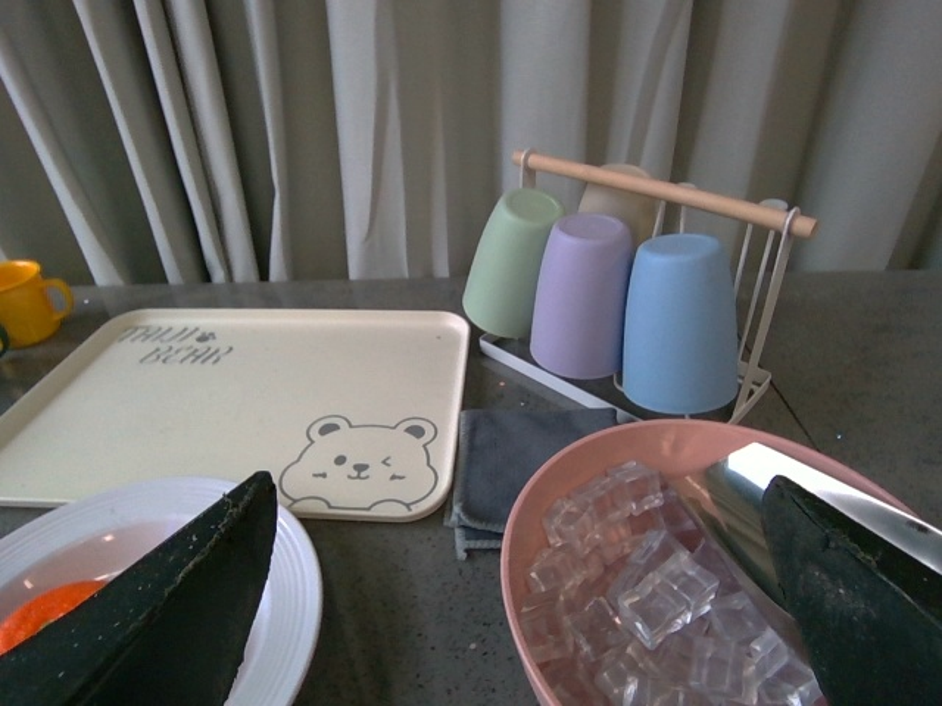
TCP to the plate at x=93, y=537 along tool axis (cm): 17.6
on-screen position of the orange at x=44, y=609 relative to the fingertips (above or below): below
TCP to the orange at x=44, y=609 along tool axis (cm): 12.2
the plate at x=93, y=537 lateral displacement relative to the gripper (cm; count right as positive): -23.9
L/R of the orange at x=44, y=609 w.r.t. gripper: left
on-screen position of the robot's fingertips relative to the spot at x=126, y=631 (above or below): above
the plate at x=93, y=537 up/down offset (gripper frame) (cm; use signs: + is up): -20.2
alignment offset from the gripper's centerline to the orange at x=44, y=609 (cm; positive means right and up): -23.3, -19.7
